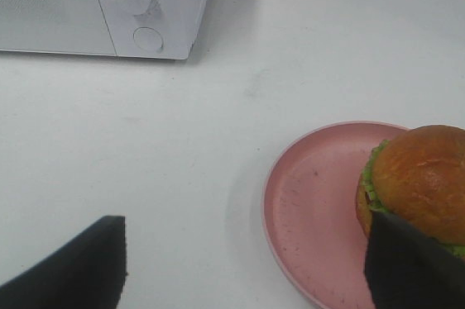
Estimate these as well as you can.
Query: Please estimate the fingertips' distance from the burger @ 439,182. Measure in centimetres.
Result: 23.4 cm
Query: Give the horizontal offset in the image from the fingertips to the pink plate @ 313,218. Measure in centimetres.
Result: 6.8 cm right
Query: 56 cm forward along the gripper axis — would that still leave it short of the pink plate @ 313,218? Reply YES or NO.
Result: NO
